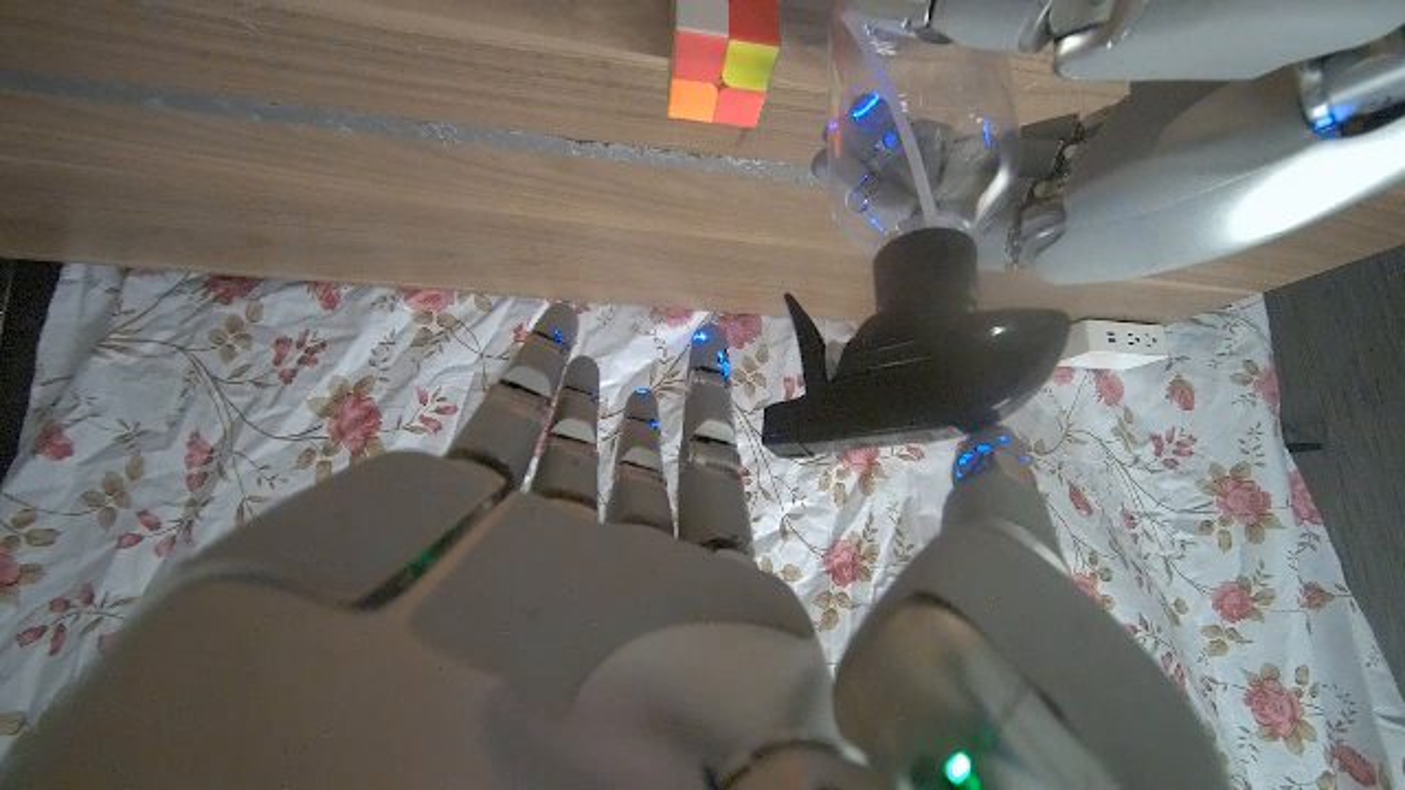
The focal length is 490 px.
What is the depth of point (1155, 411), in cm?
73.3
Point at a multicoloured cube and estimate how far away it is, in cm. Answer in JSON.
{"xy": [743, 55], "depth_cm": 22.9}
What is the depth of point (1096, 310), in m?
0.653
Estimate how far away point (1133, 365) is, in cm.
72.9
